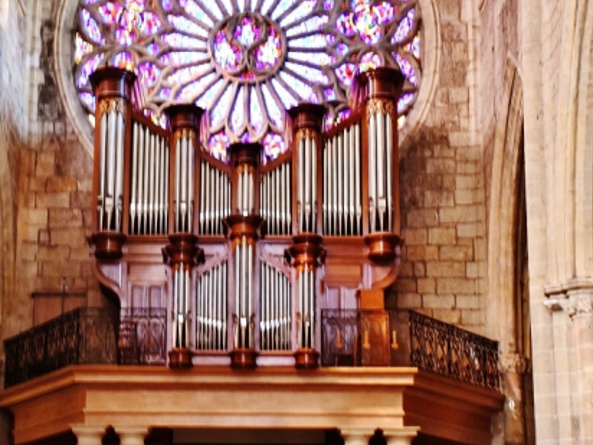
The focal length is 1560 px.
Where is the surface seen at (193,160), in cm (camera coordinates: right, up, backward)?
(-139, 83, -2097)

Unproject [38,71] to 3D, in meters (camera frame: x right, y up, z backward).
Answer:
(-3.83, 2.24, -23.00)

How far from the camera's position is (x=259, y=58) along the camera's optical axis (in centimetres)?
2370

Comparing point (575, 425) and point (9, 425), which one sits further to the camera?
point (9, 425)

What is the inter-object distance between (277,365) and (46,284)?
13.8ft

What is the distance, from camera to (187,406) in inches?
758

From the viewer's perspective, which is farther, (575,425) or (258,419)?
(258,419)

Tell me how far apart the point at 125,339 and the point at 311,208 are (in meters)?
3.11

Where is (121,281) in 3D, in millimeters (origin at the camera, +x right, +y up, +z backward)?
(-2328, -786, -20702)

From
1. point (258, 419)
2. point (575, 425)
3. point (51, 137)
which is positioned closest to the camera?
point (575, 425)

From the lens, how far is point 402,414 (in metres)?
19.2

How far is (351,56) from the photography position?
77.3ft

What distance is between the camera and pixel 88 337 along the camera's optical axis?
65.8 ft

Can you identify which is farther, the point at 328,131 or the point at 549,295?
the point at 328,131

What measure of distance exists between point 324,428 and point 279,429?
718mm

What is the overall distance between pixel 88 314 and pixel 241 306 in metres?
1.98

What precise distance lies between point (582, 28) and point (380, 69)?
5.43 meters

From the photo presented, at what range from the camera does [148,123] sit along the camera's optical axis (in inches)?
837

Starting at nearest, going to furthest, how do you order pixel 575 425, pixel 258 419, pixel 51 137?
1. pixel 575 425
2. pixel 258 419
3. pixel 51 137

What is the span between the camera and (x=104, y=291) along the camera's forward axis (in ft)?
70.6

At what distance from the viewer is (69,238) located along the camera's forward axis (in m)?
22.2

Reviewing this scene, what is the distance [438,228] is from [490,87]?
2150 mm

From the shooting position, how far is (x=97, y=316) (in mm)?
20146
